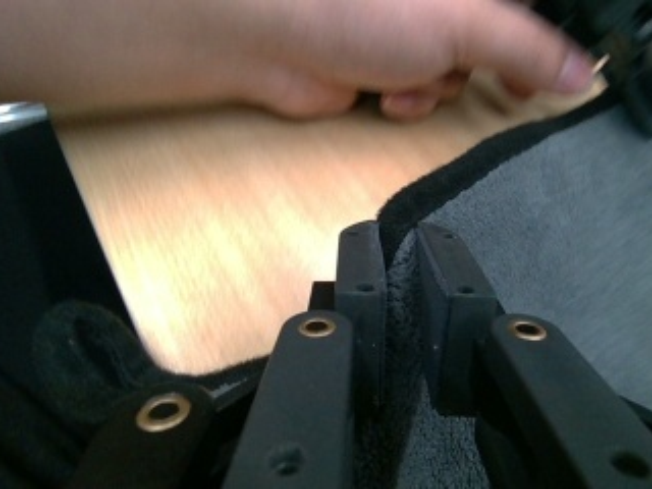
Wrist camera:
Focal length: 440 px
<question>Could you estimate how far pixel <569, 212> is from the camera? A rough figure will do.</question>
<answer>around 16 centimeters</answer>
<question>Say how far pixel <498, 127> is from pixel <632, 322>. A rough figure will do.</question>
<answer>around 11 centimeters</answer>
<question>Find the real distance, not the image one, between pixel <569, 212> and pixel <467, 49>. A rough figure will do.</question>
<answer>around 7 centimeters</answer>
